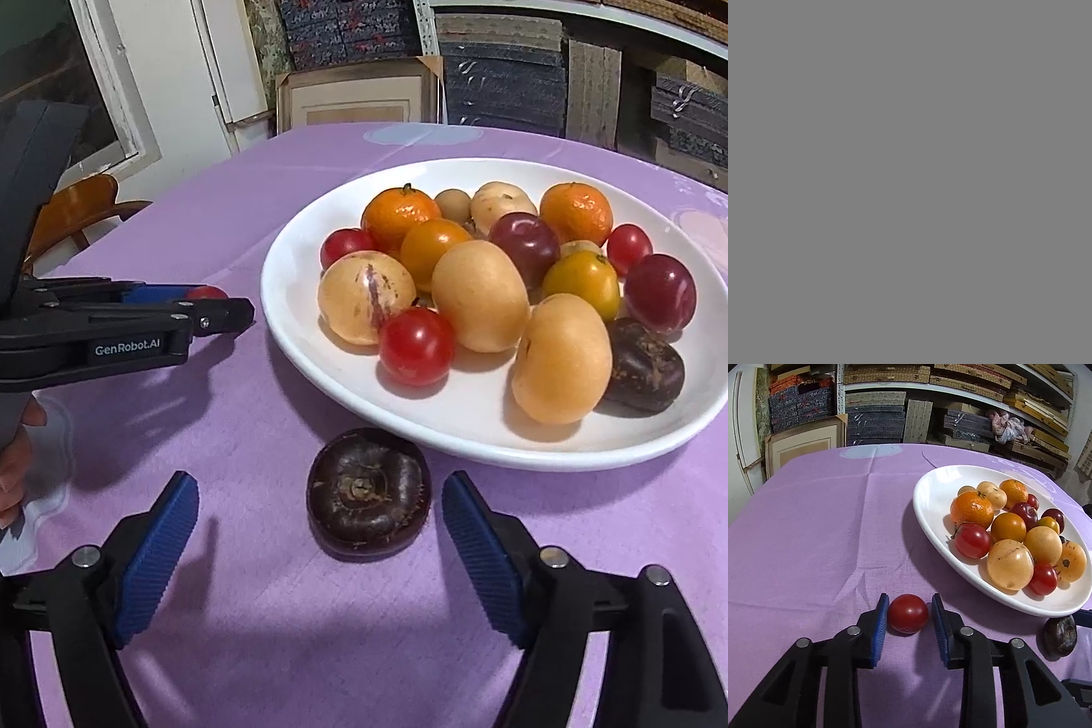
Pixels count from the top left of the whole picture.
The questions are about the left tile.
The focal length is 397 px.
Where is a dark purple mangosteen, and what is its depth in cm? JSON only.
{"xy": [368, 490], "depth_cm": 12.0}
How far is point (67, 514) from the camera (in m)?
0.159
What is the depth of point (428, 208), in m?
0.197
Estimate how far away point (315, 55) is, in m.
1.160
